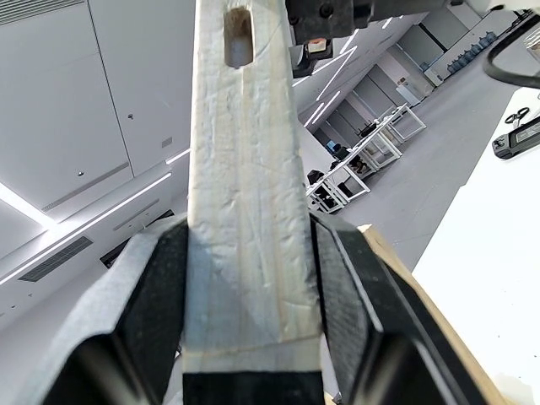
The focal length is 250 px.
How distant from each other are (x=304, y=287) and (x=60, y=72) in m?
2.067

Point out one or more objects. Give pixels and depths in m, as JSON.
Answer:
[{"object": "leg", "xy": [248, 170], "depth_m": 0.086}]

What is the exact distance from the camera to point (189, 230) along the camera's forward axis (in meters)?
0.080

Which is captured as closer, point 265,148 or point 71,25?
point 265,148

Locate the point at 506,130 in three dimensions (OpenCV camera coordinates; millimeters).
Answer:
(502, -165, 527)

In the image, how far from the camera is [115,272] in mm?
60

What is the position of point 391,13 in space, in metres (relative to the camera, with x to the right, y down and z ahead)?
(0.080, -0.124, 0.161)

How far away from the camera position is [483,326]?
30.5 centimetres

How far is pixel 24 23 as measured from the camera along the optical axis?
1.190m

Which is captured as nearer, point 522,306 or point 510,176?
point 522,306

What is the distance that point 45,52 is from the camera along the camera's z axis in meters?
1.380

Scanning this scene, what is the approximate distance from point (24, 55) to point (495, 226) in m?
2.037

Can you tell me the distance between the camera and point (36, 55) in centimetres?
135.4

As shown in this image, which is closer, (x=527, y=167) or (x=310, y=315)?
(x=310, y=315)

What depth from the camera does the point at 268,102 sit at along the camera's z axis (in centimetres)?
9.2

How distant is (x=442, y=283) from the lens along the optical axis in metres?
0.407

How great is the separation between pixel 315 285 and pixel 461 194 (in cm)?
59.0

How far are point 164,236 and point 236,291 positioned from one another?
2.5 cm
